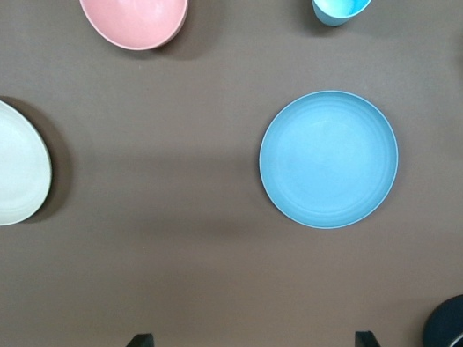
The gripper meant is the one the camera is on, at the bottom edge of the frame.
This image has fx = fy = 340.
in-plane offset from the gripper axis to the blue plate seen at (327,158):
Right by 0.088 m; up by 0.099 m.
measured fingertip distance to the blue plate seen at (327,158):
0.386 m.
